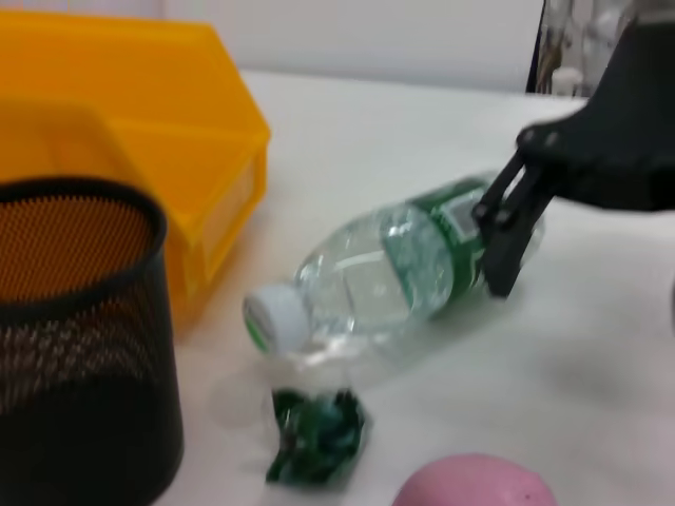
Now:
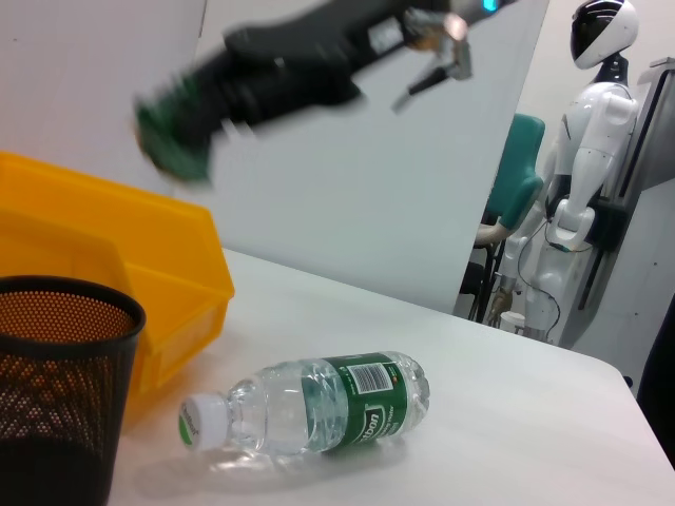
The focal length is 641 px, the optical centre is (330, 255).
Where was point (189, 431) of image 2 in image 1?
[262, 336]
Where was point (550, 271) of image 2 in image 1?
[608, 11]
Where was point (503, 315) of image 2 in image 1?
[555, 75]
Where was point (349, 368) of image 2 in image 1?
[443, 208]
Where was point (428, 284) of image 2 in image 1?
[492, 63]
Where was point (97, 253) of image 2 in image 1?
[76, 130]
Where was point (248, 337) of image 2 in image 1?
[297, 180]
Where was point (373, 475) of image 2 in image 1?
[492, 333]
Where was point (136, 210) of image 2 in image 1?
[118, 49]
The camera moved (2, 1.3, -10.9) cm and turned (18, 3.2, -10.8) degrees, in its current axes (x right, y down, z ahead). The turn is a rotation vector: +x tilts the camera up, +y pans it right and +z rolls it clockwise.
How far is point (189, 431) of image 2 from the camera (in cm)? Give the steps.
In image 1: (262, 336)
Lens distortion: small
Corrected for the turn = (262, 336) rotated by (-18, -3.2, 10.8) degrees = (182, 537)
Shift in y = 537 - 431 = 106 px
Pixels from centre = 537 - 255 = 282 px
Depth = (focal length · move down - pixels from centre · move ahead) / shift = (641 · 1.3 - 282 · (-10.9)) / 106 = (833.3 - (-3073.8)) / 106 = 3907.1 / 106 = 36.9 cm
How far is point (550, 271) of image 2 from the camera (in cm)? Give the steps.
In image 1: (608, 11)
Lens distortion: small
Corrected for the turn = (608, 11) rotated by (-18, -3.2, 10.8) degrees = (572, 273)
Shift in x = 572 - 550 = 22 px
Pixels from centre = 572 - 330 = 242 px
Depth = (focal length · move right - pixels from centre · move ahead) / shift = (641 · 2 - 242 · (-10.9)) / 22 = (1282 - (-2637.8)) / 22 = 3919.8 / 22 = 178.2 cm
